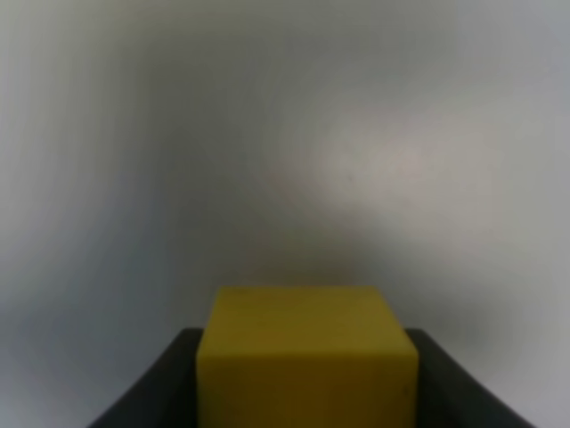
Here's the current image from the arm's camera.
Input: Estimate the true distance between the spot at x=103, y=183 and the spot at x=178, y=308.
Output: Approximately 3.7 cm.
Input: Checking: how far is the spot at x=344, y=120 from the spot at x=257, y=211?
Output: Roughly 3.1 cm in a straight line.
Input: Find the depth of the spot at x=178, y=308.
Output: Its depth is about 14.2 cm.
Input: From the viewpoint of this shot, is the spot at x=103, y=183 under 10 cm away?
Output: No
Input: Estimate how far from the lens the spot at x=516, y=299 is.
Output: Estimated at 14.2 cm.
